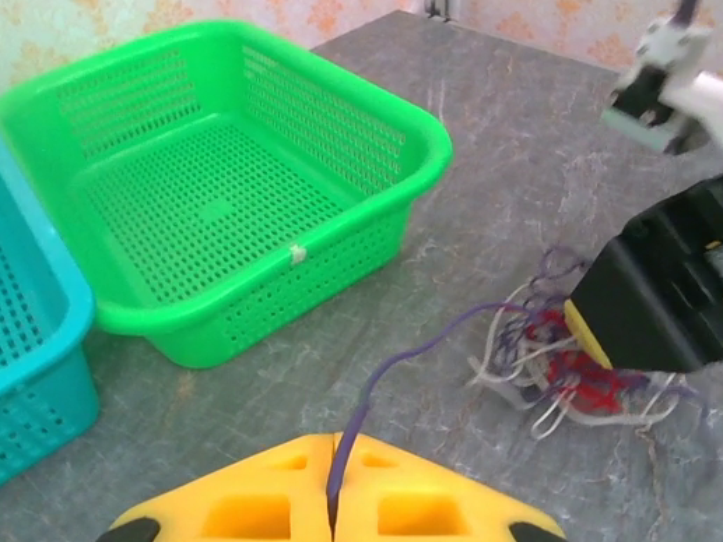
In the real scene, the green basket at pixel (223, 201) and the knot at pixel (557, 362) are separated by 31 cm, point to point.
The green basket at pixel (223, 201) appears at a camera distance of 48 cm.
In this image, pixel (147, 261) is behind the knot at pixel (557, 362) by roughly 10 cm.
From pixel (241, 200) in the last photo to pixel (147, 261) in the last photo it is 10 cm.
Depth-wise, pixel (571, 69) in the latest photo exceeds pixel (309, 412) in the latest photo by 29 cm.
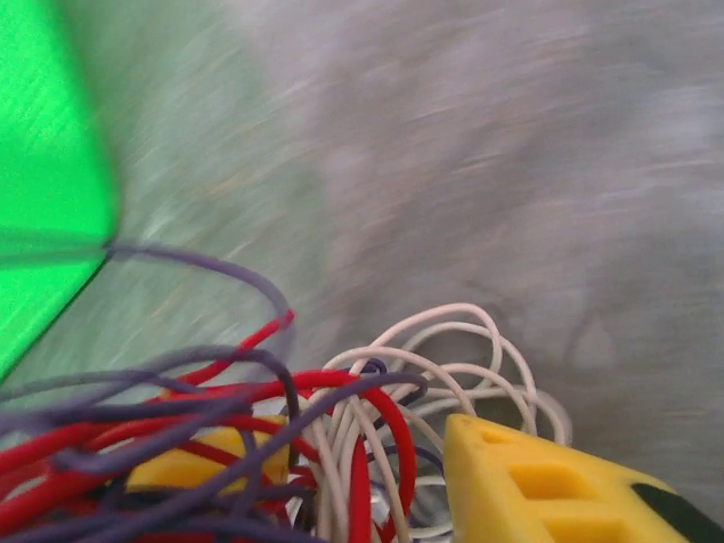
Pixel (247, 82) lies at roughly 15 cm from the camera.
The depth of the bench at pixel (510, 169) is 10 cm.
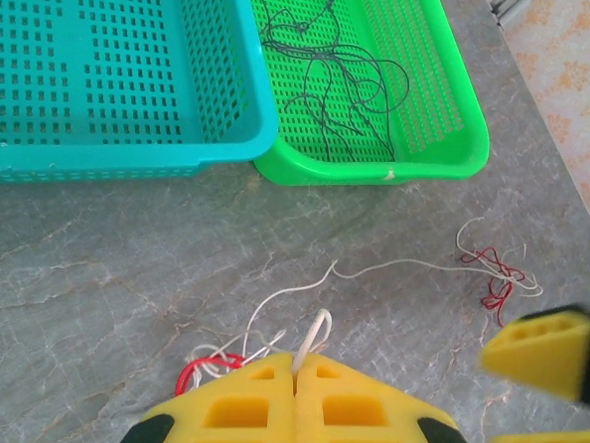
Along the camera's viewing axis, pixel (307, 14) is 49 cm out.
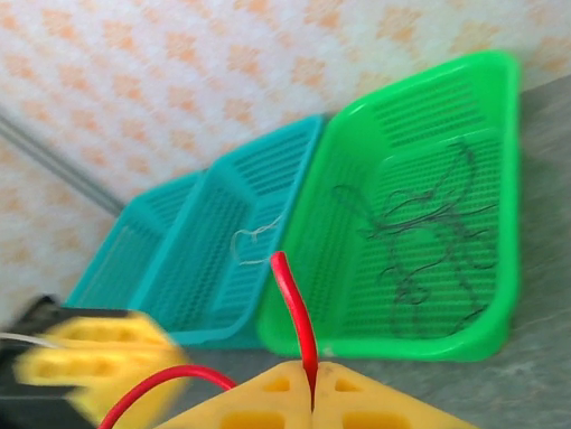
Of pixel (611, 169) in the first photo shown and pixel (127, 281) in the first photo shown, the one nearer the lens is pixel (127, 281) in the first photo shown.
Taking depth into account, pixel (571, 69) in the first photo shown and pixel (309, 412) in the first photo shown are 50 cm apart.
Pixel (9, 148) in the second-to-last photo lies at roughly 20 cm from the camera.
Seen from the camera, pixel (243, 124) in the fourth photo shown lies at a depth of 73 cm.
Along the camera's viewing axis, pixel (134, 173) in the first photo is 53 cm out.
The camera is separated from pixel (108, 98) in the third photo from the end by 20 cm.
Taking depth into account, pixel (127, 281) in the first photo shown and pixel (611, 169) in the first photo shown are 42 cm apart.
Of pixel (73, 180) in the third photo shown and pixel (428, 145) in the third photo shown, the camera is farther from pixel (428, 145) in the third photo shown.
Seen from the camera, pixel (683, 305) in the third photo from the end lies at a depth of 8 cm.
